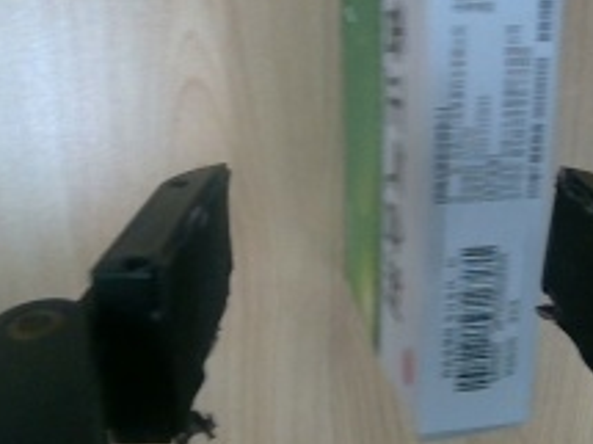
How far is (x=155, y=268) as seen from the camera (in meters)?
0.073

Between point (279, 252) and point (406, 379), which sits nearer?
point (406, 379)

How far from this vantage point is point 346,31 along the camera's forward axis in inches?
7.71

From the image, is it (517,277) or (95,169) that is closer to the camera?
(517,277)

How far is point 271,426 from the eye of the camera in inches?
9.93

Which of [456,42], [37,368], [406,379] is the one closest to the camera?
[37,368]

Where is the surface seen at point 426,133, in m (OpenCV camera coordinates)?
(0.027, -0.019, 0.124)

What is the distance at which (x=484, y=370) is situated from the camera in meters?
0.141

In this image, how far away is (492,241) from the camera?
0.429 ft

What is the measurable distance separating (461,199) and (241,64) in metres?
0.105

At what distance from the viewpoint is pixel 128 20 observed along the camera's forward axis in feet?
0.638

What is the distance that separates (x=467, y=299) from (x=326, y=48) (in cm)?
10.7

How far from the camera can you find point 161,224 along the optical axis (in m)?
0.082

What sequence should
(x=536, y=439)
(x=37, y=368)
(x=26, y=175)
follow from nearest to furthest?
(x=37, y=368) < (x=26, y=175) < (x=536, y=439)

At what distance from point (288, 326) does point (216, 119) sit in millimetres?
85

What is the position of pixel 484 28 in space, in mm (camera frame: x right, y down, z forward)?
(37, -38, 115)

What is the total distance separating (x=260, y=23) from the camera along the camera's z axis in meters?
0.199

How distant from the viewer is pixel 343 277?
0.233m

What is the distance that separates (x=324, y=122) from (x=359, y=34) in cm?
4.3

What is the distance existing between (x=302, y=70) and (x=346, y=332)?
0.104 metres

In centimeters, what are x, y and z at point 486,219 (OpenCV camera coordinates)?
(4.2, -0.1, 12.9)

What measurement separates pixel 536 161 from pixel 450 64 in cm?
2.9

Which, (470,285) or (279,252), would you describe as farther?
(279,252)
